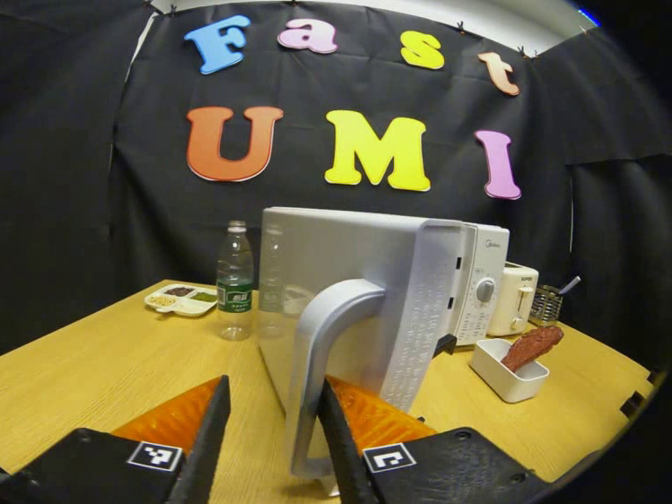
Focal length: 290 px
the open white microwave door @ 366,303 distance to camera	0.12 metres
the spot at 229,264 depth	0.43 metres
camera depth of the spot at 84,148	0.54 metres
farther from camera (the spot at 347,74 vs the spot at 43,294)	The spot at 347,74
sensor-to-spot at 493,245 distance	0.43 metres
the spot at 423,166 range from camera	0.88 metres
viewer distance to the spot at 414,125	0.87 metres
